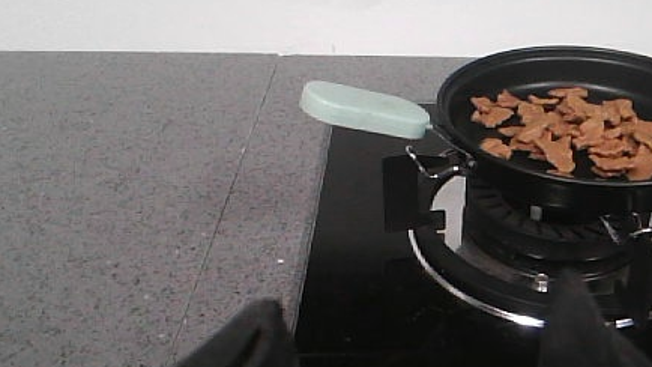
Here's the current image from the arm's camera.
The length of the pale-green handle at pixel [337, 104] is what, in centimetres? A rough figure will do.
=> 6 centimetres
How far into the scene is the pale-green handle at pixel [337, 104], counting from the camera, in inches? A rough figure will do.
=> 13 inches
